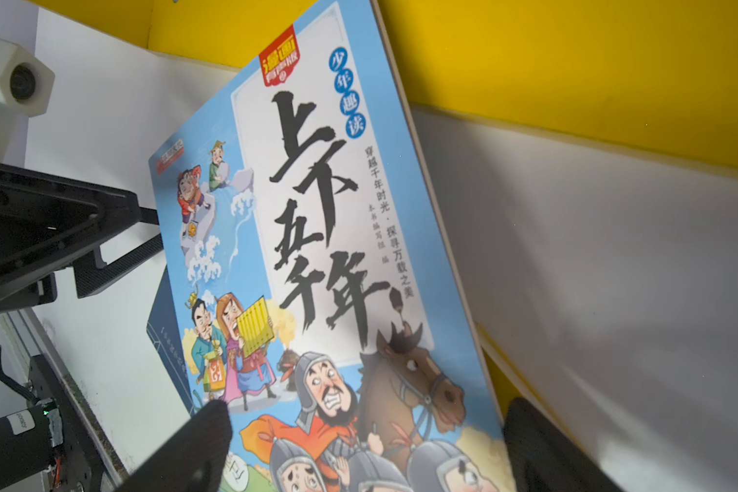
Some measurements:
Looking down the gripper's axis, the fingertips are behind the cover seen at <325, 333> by 0.039 m.
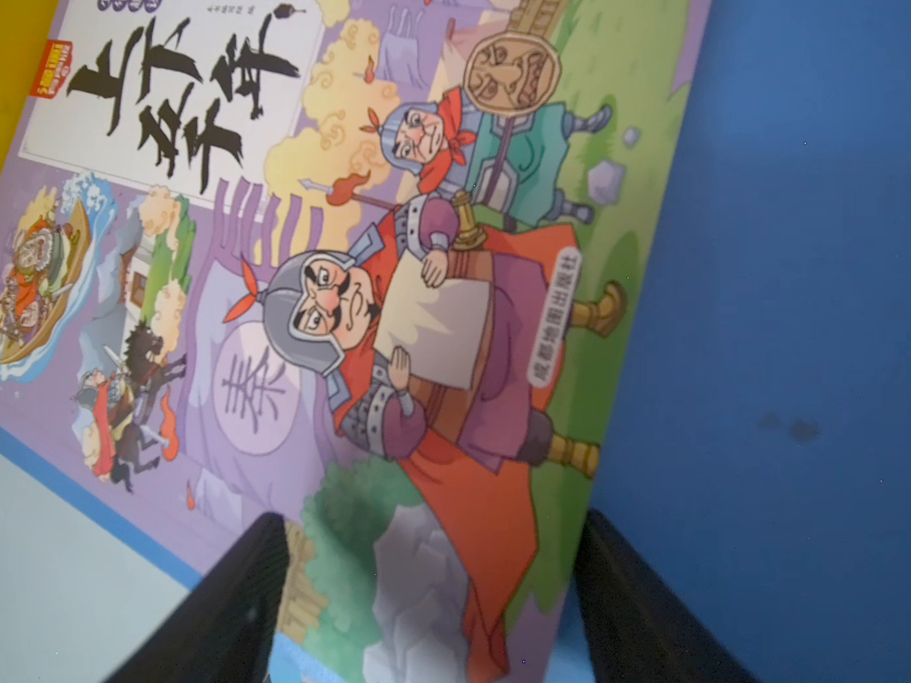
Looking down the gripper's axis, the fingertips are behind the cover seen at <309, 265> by 0.045 m.
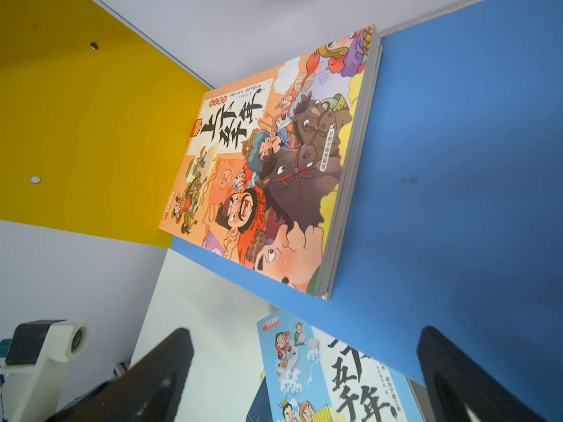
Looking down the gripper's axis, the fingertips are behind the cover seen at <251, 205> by 0.104 m.
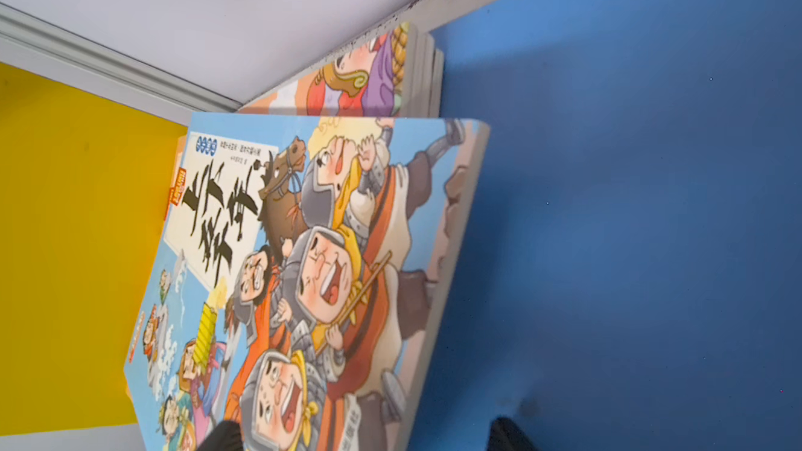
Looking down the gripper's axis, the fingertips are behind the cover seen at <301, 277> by 0.046 m.
